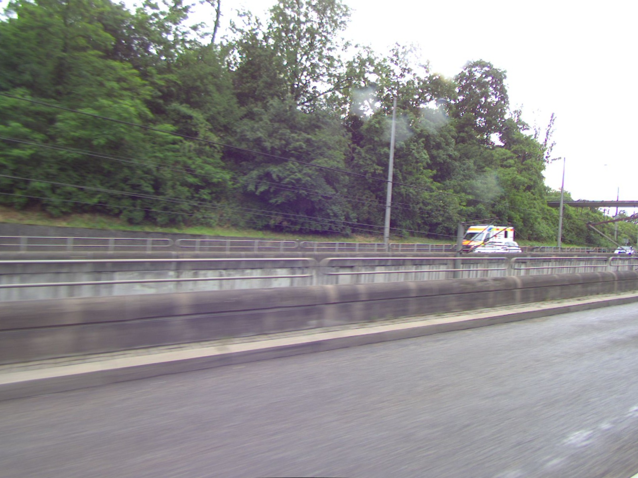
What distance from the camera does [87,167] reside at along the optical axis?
21.1 m

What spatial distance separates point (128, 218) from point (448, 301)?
19.2m

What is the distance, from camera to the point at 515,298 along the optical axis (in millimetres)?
9004

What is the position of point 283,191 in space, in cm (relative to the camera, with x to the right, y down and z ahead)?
(-234, -298, 2556)

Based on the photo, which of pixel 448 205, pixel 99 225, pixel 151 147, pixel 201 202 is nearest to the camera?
pixel 99 225

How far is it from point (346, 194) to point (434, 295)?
29.1 m

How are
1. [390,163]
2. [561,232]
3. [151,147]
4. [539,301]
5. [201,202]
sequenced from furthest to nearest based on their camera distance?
[561,232] > [390,163] > [201,202] > [151,147] > [539,301]

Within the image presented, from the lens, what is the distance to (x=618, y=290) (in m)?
11.8

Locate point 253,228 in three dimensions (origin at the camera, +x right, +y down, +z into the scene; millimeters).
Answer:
(-4439, -670, 26158)

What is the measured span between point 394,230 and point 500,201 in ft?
53.8

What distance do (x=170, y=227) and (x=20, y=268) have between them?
10.6 meters

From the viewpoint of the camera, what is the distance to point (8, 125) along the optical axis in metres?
17.5

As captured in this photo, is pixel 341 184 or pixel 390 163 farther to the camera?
pixel 341 184

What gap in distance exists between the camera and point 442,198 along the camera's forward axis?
37.1 m

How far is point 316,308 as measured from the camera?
5917 mm

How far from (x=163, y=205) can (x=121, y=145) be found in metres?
3.78

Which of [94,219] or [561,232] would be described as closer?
[94,219]

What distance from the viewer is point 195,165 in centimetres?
2434

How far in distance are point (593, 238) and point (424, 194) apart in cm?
4356

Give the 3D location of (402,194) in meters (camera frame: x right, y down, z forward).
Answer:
(6.93, -3.58, 32.91)

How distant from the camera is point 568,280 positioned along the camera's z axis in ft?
34.7

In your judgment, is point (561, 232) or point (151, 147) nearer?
point (151, 147)

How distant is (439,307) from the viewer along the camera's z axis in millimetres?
7576
